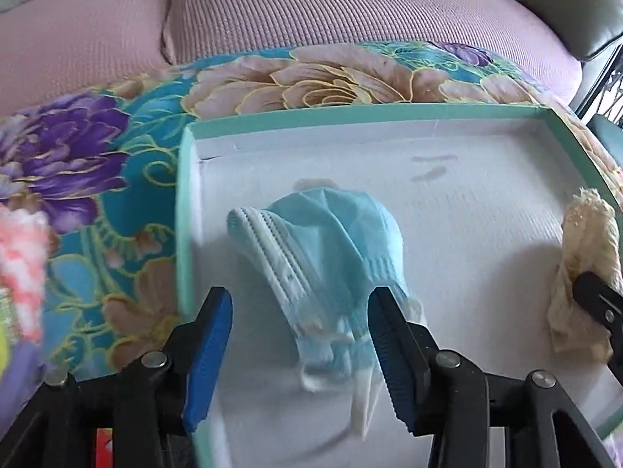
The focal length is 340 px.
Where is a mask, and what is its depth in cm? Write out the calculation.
Position in the image: (327, 249)
Endpoints: (289, 327), (403, 271)
Size in pixels = sqrt((403 - 289)^2 + (327 - 271)^2) = 127 px
True size: about 4.9 cm
Distance from the camera = focal length * true size / size in pixels = 340 * 4.9 / 127 = 13.1 cm
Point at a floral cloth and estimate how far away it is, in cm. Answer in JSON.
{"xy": [79, 172], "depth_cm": 19.1}
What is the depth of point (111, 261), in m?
0.160
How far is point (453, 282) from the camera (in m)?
0.161
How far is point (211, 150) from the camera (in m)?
0.192
